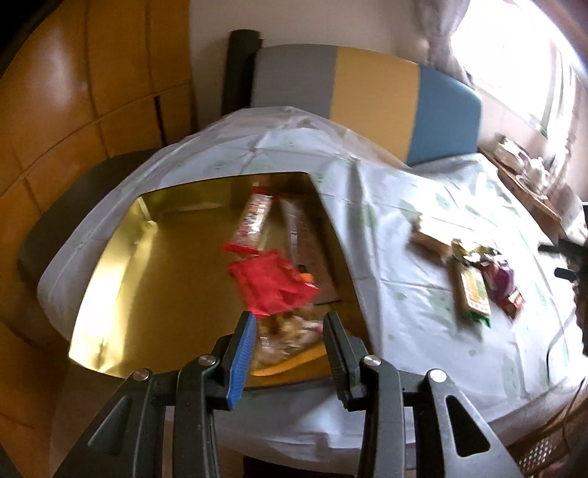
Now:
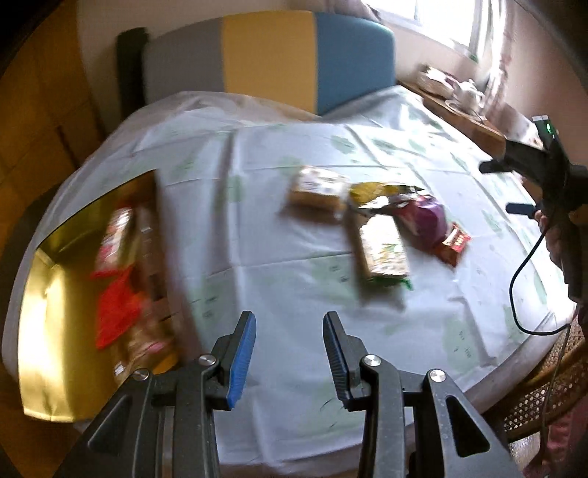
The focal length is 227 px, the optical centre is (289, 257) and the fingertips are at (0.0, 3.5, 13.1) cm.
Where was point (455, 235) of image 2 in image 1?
[517, 295]
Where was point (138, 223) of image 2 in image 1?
[283, 214]
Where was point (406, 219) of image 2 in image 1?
[488, 275]
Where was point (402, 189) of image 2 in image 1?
[489, 251]
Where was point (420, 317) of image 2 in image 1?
[490, 349]
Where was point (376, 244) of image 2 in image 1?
[471, 287]
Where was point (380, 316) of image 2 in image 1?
[469, 342]
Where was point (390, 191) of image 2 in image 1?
[482, 250]
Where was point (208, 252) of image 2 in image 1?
[350, 260]
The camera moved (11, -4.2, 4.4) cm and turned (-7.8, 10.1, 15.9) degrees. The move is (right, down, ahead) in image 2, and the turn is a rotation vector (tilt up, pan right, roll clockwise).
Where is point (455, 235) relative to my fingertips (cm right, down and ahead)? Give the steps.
Match in image 1: (517, 295)
Lens distortion: too large to triangulate
Depth by eye ≈ 24.8 cm
Right of the camera ≈ 22.5 cm
Down from the camera ≈ -2.9 cm
Offset = (right, down, depth) - fingertips = (22.5, -2.9, 24.8) - (0.0, 3.5, 13.1) = (22.5, -6.4, 11.7) cm
Between the fingers? no
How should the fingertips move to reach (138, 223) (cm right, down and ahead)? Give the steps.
Match in image 1: (283, 214)
Lens distortion: too large to triangulate
Depth by eye ≈ 23.6 cm
Right of the camera ≈ -19.0 cm
Down from the camera ≈ -4.2 cm
Offset = (right, down, depth) - fingertips = (-19.0, -4.2, 23.6) - (0.0, 3.5, 13.1) = (-19.0, -7.7, 10.5) cm
Between the fingers? no
